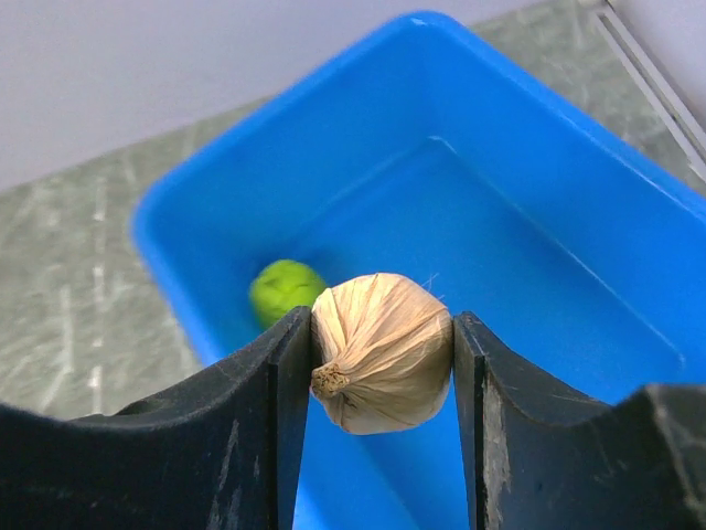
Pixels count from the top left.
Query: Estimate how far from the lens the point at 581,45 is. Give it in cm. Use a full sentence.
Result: From the lens, the point at 581,45 is about 50.6 cm away.
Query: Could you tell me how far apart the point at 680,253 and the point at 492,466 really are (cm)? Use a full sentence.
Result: Taking depth into account, the point at 680,253 and the point at 492,466 are 28.3 cm apart.
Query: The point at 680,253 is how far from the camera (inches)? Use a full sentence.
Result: The depth of the point at 680,253 is 11.4 in.
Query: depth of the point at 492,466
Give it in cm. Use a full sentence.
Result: Relative to the camera, the point at 492,466 sits at a depth of 8.2 cm.
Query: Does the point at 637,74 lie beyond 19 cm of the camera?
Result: yes
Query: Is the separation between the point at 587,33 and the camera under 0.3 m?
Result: no
